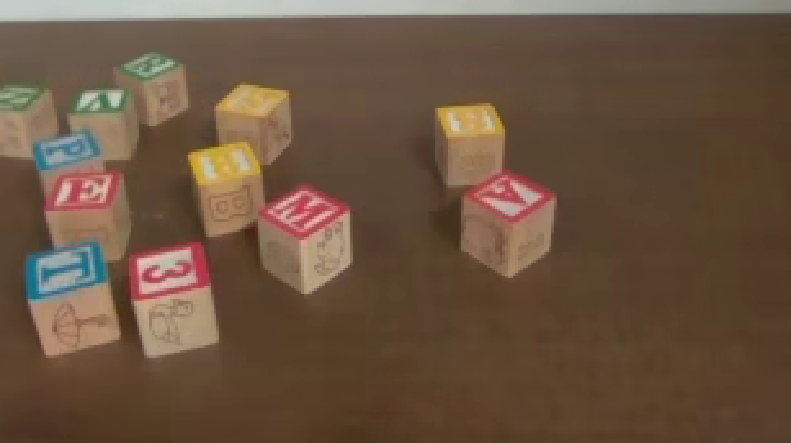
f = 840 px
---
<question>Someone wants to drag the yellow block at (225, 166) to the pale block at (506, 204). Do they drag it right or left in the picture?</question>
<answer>right</answer>
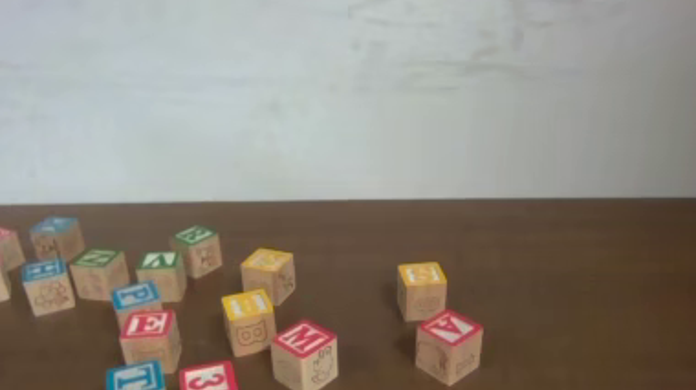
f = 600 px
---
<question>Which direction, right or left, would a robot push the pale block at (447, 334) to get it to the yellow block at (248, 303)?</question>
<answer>left</answer>
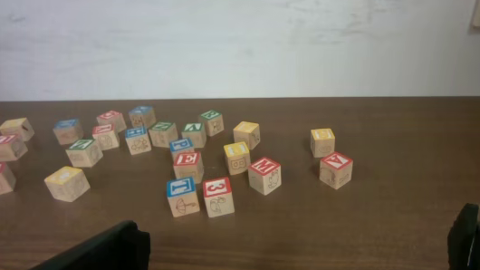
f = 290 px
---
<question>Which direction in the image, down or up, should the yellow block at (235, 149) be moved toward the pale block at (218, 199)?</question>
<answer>down</answer>
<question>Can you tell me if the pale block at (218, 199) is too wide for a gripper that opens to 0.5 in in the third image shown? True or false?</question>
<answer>true</answer>
